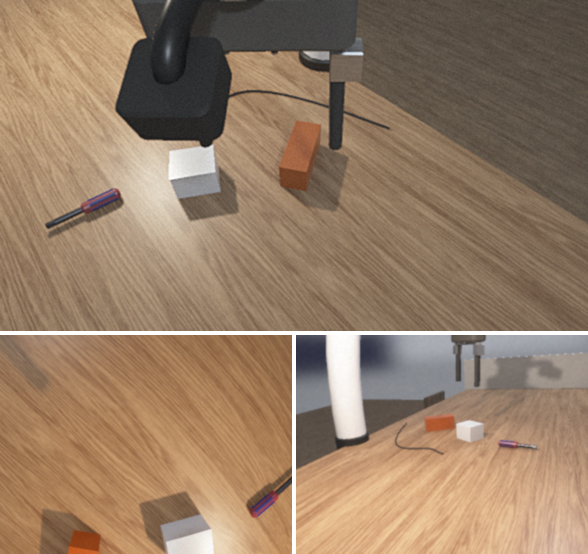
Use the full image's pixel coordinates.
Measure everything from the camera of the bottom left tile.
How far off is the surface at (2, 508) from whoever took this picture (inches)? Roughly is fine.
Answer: 10 inches
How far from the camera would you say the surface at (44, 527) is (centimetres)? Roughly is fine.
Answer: 27 centimetres
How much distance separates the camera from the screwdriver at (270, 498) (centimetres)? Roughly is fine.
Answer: 29 centimetres
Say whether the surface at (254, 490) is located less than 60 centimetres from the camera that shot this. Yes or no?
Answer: yes
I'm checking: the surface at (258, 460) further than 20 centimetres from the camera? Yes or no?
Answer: yes
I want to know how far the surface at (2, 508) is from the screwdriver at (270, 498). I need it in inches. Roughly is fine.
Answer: 14 inches
